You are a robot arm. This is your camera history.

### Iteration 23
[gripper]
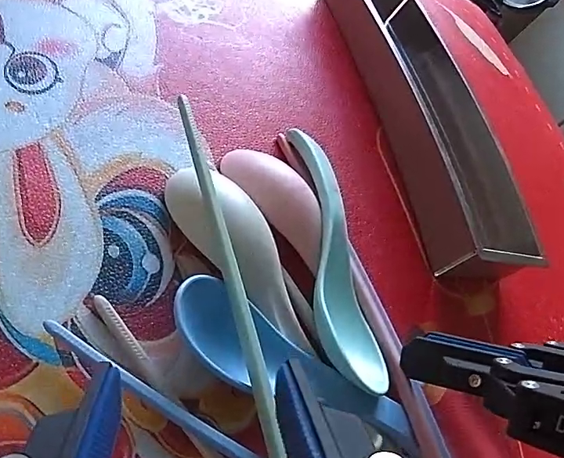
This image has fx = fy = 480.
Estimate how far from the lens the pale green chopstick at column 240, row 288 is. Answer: roughly 0.181 metres
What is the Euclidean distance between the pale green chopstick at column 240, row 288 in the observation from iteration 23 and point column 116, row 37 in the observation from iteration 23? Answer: roughly 0.162 metres

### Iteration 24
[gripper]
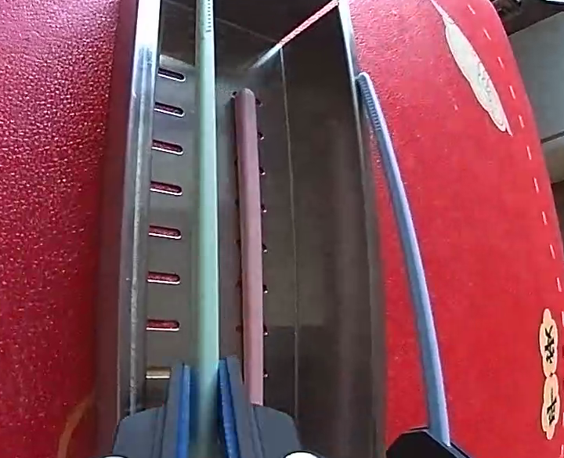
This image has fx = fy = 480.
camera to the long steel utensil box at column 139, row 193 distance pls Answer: roughly 0.116 metres
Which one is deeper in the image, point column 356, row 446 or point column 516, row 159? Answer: point column 516, row 159

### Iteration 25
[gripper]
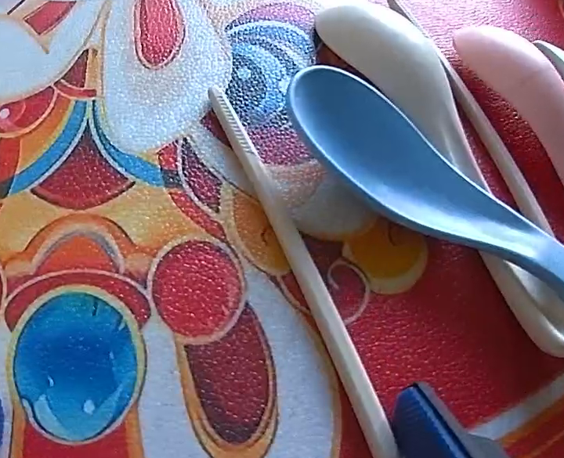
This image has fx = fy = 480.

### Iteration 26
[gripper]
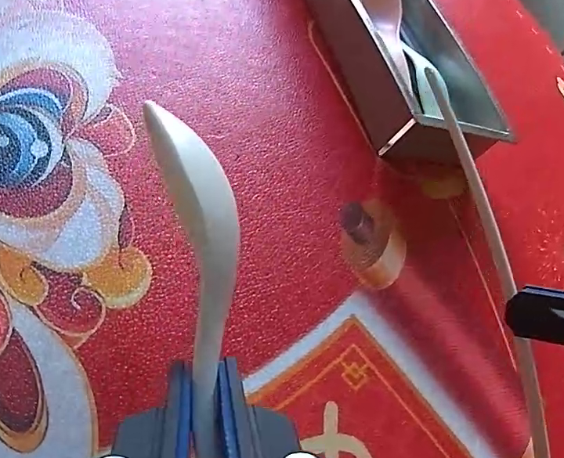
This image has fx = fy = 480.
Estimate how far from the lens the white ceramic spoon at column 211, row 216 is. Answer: roughly 0.117 metres
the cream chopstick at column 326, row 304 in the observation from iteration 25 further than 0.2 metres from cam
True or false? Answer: false
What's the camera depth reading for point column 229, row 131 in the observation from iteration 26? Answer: roughly 0.227 metres
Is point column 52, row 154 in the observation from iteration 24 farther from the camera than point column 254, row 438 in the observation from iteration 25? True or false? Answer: true
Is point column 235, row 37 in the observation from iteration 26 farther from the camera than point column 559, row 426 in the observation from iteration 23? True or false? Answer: true
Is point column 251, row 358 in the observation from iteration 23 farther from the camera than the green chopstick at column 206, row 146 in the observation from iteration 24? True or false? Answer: true
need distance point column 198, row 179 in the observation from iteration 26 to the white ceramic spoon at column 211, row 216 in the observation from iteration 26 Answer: roughly 0.010 metres
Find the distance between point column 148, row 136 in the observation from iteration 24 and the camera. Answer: roughly 0.121 metres
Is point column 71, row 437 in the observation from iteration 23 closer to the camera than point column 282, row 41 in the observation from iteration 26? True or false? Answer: true
